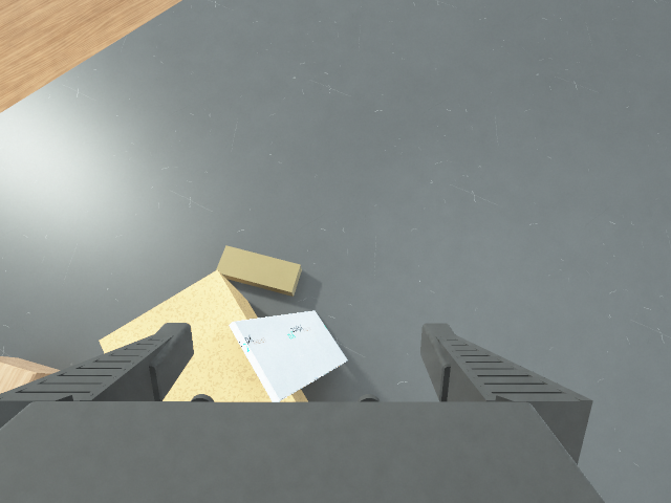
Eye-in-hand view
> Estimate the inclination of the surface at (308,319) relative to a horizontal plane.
65 deg
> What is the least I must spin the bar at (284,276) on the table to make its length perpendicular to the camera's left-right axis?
76 deg
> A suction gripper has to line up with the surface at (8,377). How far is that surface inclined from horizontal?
0 deg
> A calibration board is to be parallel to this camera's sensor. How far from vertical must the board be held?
69 deg
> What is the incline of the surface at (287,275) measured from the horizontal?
0 deg
